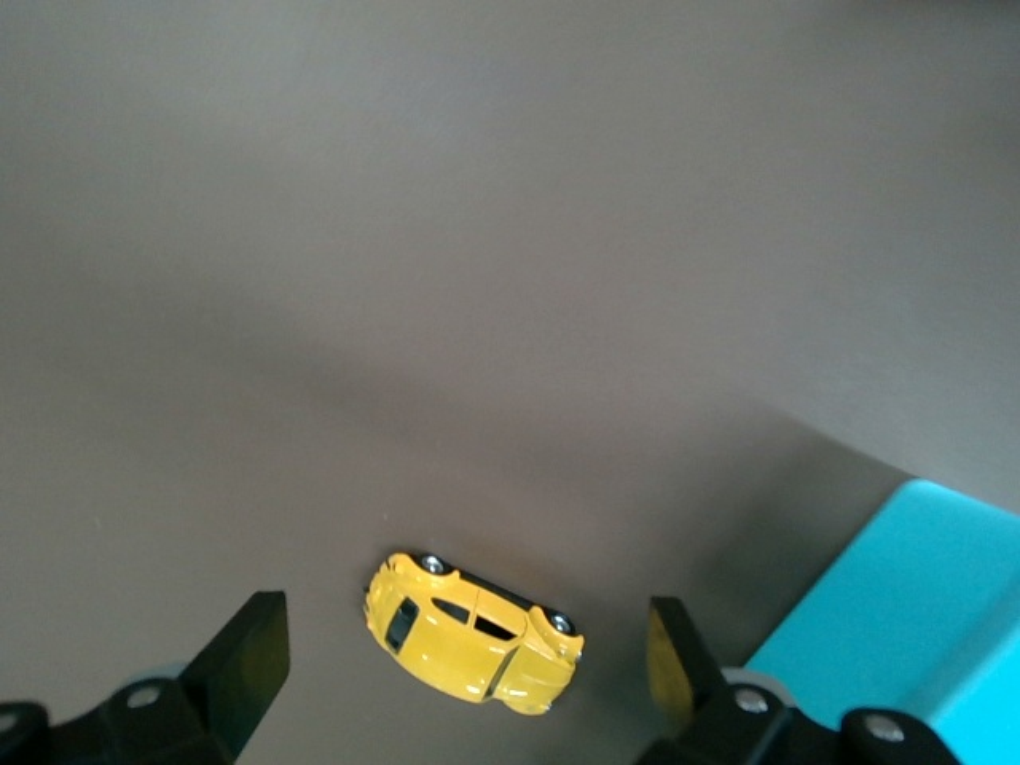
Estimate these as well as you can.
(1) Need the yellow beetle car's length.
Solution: I'd guess 10.5 centimetres.
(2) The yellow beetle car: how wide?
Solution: roughly 5.2 centimetres
